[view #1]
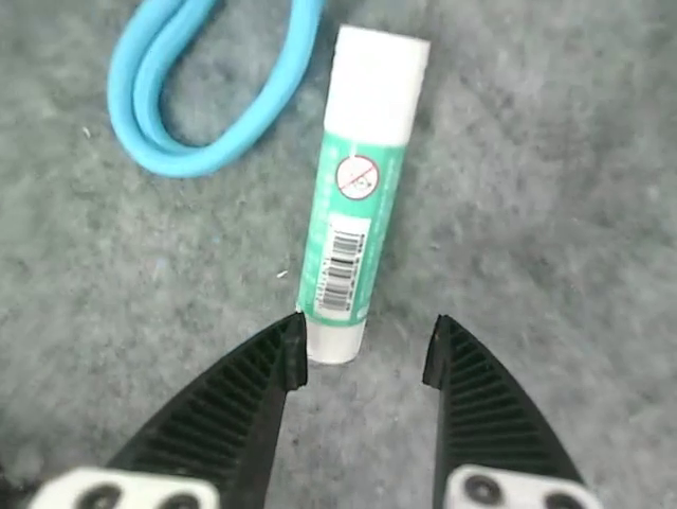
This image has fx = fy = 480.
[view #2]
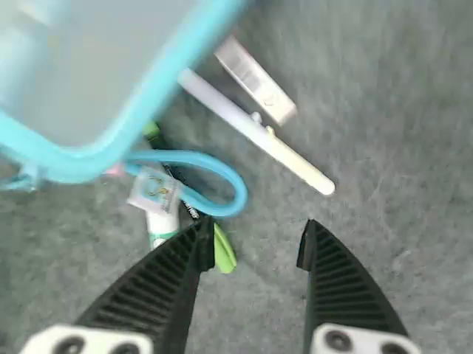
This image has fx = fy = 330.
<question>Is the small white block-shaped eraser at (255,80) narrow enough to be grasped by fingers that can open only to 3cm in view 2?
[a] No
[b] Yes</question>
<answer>[b] Yes</answer>
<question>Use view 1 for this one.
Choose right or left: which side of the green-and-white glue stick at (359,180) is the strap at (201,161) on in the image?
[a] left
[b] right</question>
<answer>[a] left</answer>
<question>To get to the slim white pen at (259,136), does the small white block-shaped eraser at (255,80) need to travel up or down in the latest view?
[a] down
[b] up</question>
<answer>[a] down</answer>
